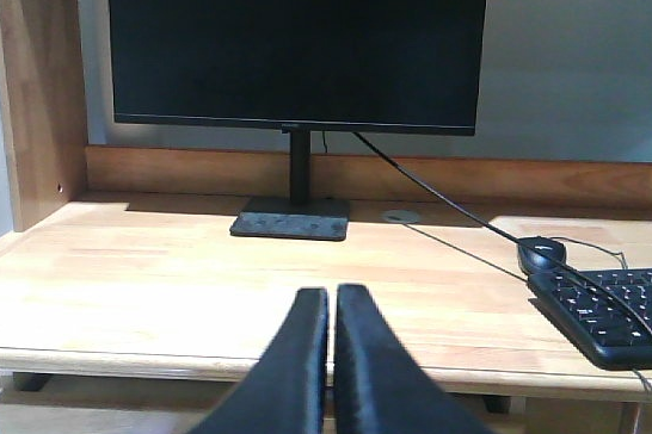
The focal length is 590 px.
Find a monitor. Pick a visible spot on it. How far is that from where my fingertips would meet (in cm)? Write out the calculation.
Where the fingertips would meet: at (333, 328), depth: about 12.0 cm
Monitor: at (296, 20), depth: about 87.0 cm
Ahead = object depth - fingertip depth = 87.0 - 12.0 = 75.0 cm
Right of the fingertips: about -5.3 cm
Down from the fingertips: about -26.8 cm
Straight-line distance = sqrt(ahead^2 + right^2 + down^2) = sqrt(75.0^2 + (-5.3)^2 + (-26.8)^2) = 79.8 cm
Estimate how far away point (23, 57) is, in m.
0.84
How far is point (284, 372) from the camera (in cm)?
8.4
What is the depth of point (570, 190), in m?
1.06
